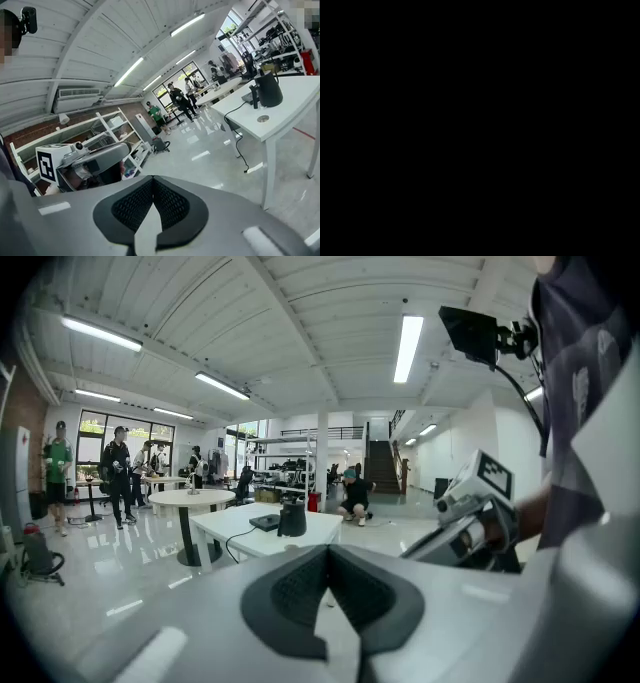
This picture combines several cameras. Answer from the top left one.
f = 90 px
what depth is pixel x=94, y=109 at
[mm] Approx. 2893 mm.
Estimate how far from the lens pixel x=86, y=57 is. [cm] Approx. 134.3 cm.
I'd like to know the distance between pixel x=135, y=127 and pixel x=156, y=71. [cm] Approx. 283.2 cm.
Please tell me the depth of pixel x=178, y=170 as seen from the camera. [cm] Approx. 166.0 cm.
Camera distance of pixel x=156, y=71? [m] Approx. 4.129 m.
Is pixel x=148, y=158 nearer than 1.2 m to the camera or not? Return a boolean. False
